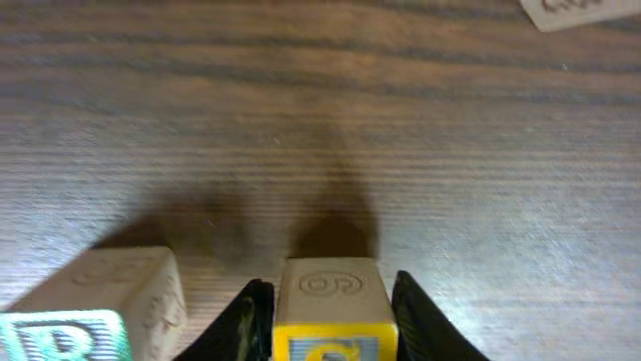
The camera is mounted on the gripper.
The distance of the yellow-faced cube near (x=331, y=313) from the spot at pixel (x=507, y=147) is about 2.8 in.
The range from the camera to the spot at pixel (x=507, y=147) is 3.8 in.
The spot at pixel (x=336, y=88) appears at a camera distance of 3.6 in.
The range from the camera to the spot at pixel (x=92, y=145) is 3.7 in.
From the viewpoint of this photo, the spot at pixel (x=268, y=27) is 3.4 in away.
The yellow-faced cube near (x=331, y=313) sits 3.1 in from the camera.
